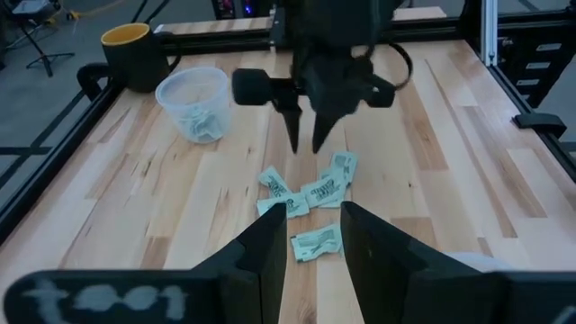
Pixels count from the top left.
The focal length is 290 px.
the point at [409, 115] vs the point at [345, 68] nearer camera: the point at [345, 68]
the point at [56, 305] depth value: 1.4 in
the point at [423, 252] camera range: 2.6 in
